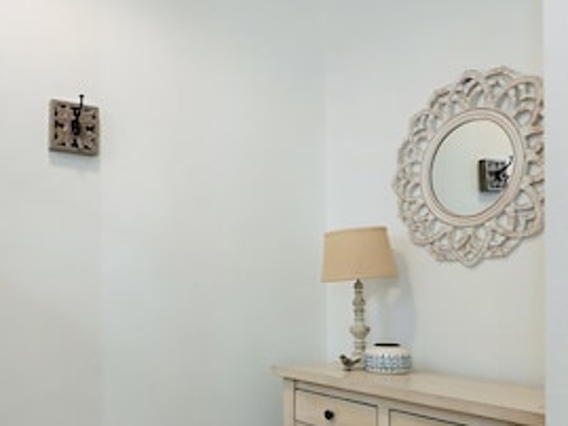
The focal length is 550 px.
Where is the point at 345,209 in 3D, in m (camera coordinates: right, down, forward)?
(0.22, 0.00, 2.34)

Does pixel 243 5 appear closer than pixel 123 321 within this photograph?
No

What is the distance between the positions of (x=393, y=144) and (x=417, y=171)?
0.17 meters

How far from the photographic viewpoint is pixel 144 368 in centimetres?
183

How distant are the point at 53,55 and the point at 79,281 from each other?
0.74 meters

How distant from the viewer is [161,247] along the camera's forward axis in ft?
6.36

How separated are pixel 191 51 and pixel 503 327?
1.42m

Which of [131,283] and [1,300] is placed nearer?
[1,300]

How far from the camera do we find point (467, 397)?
1.42 meters

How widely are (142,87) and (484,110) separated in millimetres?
1113

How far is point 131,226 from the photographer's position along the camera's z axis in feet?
6.16

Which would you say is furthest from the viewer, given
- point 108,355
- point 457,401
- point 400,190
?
point 400,190

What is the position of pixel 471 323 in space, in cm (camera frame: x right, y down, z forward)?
(58, 37, 188)

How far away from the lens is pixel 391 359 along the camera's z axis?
74.1 inches

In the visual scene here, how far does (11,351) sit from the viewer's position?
1558 millimetres

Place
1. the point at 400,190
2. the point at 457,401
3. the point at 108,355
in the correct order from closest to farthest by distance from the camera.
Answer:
1. the point at 457,401
2. the point at 108,355
3. the point at 400,190

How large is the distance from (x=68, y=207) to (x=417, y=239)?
3.95ft

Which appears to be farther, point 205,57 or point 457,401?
point 205,57

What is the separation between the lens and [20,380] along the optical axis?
1.56m

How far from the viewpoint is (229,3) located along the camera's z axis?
2.26 meters

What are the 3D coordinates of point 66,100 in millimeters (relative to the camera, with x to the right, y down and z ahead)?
(-723, -367, 1784)

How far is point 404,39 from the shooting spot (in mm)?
2232

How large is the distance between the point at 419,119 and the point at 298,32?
67cm
